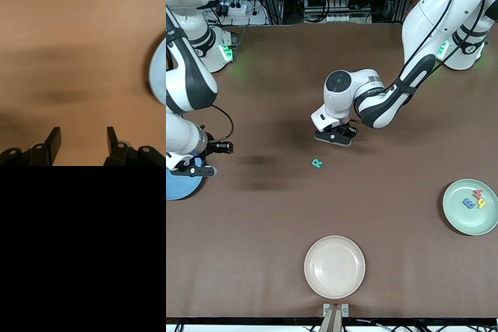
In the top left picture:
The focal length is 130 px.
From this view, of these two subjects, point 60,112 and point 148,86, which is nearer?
point 148,86

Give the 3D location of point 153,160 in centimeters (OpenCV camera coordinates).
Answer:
(4.9, 5.4, 8.9)

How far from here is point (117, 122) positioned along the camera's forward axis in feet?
1.114

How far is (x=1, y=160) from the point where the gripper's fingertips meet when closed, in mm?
88

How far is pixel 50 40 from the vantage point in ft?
0.928

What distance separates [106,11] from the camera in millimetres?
255

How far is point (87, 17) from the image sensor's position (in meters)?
0.262

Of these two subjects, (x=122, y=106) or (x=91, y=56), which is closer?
(x=91, y=56)

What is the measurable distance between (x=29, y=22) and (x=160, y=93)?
1.040 ft

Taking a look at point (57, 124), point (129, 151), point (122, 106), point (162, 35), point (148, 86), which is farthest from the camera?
point (57, 124)

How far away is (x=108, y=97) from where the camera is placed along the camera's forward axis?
31.7 cm

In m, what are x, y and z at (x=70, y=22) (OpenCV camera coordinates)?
(-0.025, -0.121, 0.267)

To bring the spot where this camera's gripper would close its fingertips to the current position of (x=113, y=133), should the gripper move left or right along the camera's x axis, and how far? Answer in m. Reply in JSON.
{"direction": "right", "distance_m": 0.031}

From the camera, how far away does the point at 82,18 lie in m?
0.263

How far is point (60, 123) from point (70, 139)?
0.198 feet

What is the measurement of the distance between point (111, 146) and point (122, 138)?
26.6 centimetres

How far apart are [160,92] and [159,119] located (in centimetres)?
8.5

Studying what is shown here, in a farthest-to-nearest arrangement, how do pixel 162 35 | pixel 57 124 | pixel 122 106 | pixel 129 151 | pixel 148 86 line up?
pixel 57 124, pixel 122 106, pixel 148 86, pixel 162 35, pixel 129 151

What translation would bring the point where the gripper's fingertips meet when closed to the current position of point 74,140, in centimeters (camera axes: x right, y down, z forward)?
(-2.4, 9.9, 20.6)

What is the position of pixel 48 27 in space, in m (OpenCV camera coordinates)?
(-0.068, -0.112, 0.274)

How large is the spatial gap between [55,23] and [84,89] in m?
0.153

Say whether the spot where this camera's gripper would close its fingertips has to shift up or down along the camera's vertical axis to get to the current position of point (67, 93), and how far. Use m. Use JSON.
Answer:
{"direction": "up", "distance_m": 0.035}

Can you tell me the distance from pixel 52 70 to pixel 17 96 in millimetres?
114

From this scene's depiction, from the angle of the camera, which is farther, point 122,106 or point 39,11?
point 122,106

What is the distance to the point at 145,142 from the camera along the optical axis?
355 millimetres

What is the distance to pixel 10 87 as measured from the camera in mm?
328

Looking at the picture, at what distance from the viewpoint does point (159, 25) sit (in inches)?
10.04
